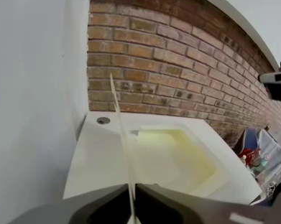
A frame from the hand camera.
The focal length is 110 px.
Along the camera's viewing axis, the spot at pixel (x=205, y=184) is 30 cm out.
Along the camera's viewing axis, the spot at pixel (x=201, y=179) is 31 cm out.
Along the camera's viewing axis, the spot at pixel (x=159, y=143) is 44 cm out.
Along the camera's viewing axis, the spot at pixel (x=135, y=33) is 45 cm out.
